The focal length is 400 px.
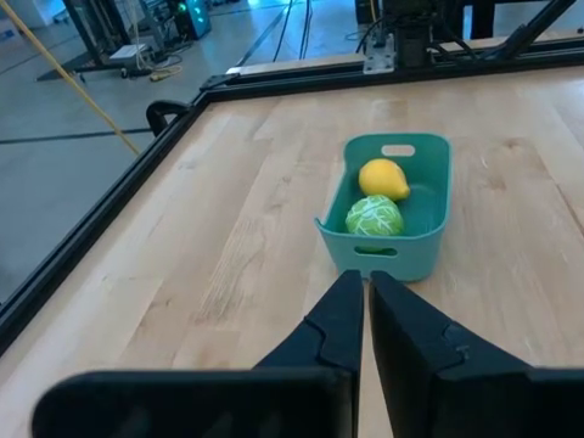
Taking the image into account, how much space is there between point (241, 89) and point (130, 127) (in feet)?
8.365

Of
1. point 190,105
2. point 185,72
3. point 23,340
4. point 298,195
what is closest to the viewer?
point 23,340

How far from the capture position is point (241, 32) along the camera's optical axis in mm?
4490

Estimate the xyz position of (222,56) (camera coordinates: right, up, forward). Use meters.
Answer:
(-0.666, 1.573, 3.904)

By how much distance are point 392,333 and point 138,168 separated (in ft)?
1.722

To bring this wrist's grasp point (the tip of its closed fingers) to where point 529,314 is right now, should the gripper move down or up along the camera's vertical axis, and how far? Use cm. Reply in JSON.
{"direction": "down", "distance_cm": 4.9}

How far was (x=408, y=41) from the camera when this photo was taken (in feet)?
1.999

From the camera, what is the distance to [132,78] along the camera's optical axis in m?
3.936

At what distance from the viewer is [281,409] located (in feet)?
0.118

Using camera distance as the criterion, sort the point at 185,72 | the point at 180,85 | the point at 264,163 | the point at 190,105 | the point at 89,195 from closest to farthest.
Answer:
the point at 264,163 → the point at 190,105 → the point at 89,195 → the point at 180,85 → the point at 185,72

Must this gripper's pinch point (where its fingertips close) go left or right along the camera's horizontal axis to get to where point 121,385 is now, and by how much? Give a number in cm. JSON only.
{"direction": "left", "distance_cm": 3.6}

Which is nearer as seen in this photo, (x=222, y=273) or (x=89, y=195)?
(x=222, y=273)

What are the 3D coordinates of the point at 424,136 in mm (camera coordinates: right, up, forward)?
(128, 80, 372)

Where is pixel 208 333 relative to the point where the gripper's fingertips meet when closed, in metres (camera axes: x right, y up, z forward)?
(-0.087, -0.072, 0.214)

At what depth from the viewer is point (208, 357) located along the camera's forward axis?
303 mm

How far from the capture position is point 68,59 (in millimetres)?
4477

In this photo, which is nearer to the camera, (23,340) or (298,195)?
(23,340)

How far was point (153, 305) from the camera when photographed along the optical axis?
360mm

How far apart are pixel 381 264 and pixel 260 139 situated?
32.8 cm

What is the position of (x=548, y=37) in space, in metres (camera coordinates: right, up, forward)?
(0.433, 0.309, 0.624)

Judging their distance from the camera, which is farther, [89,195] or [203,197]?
[89,195]

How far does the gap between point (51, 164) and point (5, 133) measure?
1.044 m

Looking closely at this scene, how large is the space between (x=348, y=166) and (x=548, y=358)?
0.238 meters

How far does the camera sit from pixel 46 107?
3.706m

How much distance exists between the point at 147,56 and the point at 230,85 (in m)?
3.819

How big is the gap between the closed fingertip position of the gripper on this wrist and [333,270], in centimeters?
23.8

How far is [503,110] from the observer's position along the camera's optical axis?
498 millimetres
